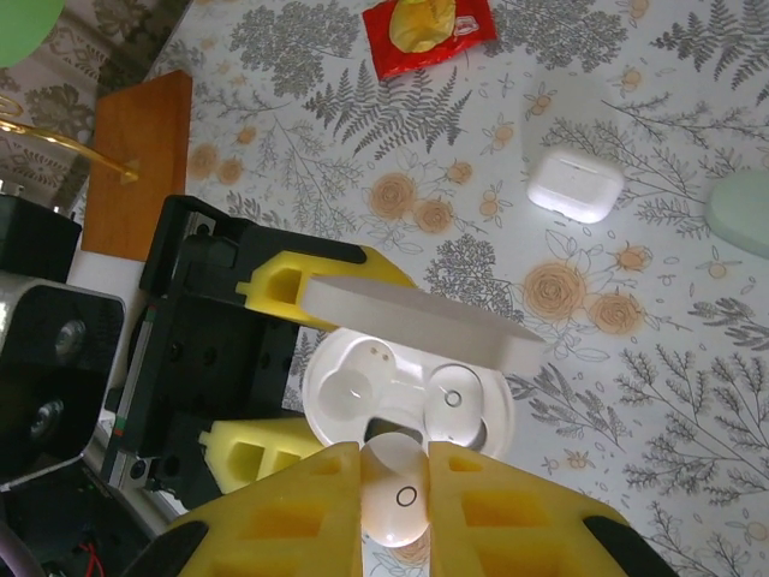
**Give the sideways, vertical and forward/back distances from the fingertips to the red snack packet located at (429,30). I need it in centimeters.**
Shift 3.6 centimeters right, 10.2 centimeters up and 37.0 centimeters forward.

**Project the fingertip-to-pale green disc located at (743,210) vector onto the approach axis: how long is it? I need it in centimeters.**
It's 19.3 centimeters.

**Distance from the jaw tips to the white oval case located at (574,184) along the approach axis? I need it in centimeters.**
Close to 24.1 centimeters.

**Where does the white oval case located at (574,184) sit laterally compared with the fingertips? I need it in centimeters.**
For the white oval case located at (574,184): 12.5 centimeters right.

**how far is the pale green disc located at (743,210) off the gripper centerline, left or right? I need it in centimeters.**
20.7 centimeters right.

